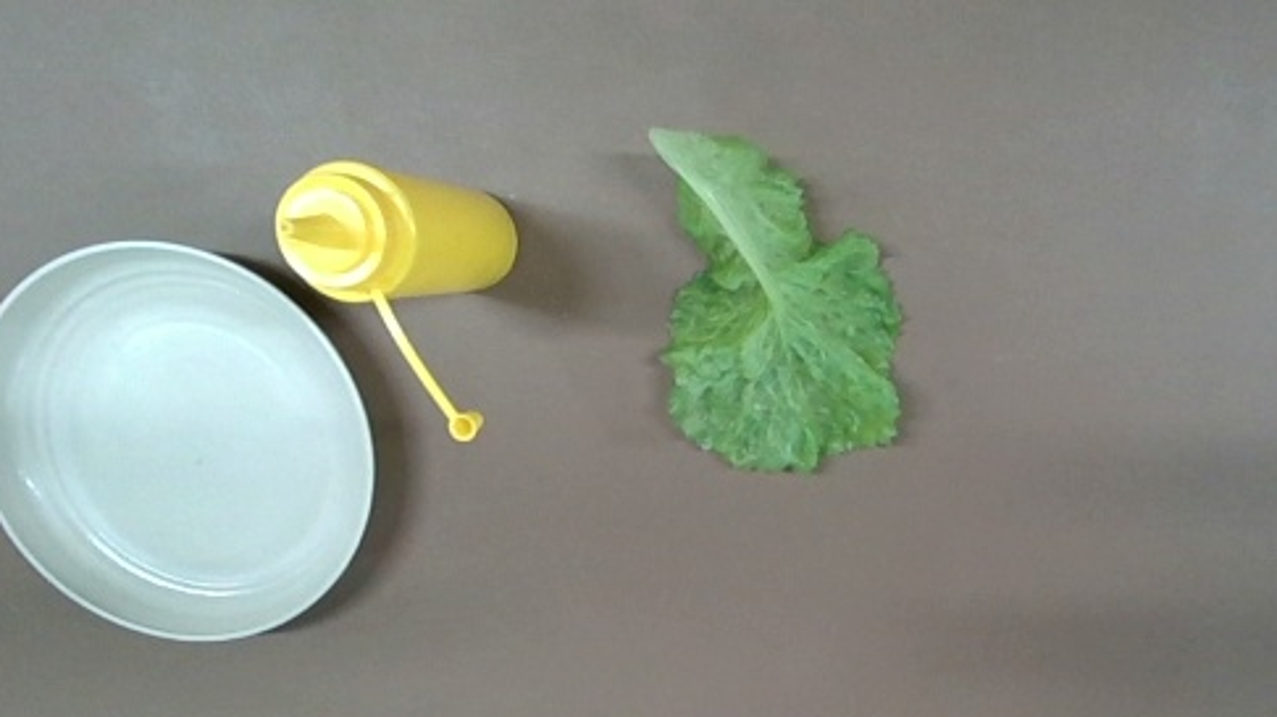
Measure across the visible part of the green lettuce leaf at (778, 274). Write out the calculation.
True size ≈ 14.1 cm
Edge pixels: (773, 163), (788, 468)
Apparent size = √((788 - 773)² + (468 - 163)²) = 305 px
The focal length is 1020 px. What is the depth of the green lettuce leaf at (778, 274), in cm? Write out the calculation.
Depth = focal length · true size / apparent size = 1020 · 14.1 / 305 = 47.2 cm
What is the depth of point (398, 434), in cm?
50.9
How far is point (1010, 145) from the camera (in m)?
0.468
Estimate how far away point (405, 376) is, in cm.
50.2
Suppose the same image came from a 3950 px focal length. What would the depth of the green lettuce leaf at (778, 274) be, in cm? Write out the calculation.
Depth = focal length · true size / apparent size = 3950 · 14.1 / 305 = 182.6 cm
